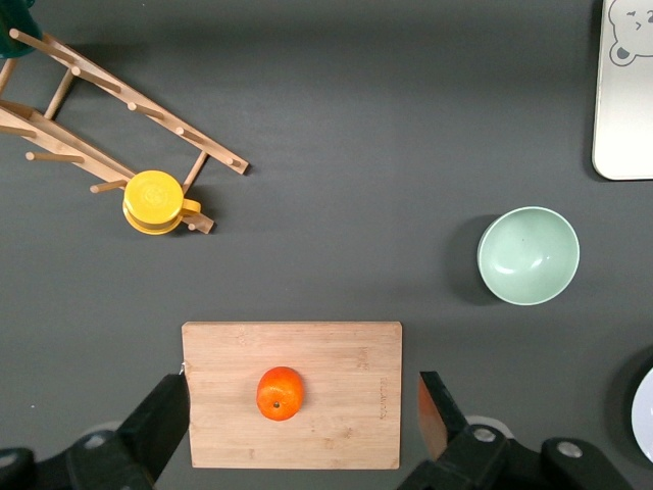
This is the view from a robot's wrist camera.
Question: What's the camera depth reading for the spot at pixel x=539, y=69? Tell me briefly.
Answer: Depth: 21.7 inches.

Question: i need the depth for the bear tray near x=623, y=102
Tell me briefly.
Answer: The camera is 21.7 inches from the bear tray near x=623, y=102.

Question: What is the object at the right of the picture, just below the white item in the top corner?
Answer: A pale green bowl

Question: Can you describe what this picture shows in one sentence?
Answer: Two black robot grippers reach over a grey surface holding a wooden board with an orange on it, a pale green bowl, a wooden rack with a yellow mug, and part of a white item with a bear face.

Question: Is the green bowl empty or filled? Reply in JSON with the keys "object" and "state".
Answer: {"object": "green bowl", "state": "empty"}

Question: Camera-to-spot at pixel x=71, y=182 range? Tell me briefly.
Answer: I'd estimate 23.0 inches.

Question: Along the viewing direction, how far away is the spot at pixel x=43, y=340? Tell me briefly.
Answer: I'd say 24.3 inches.

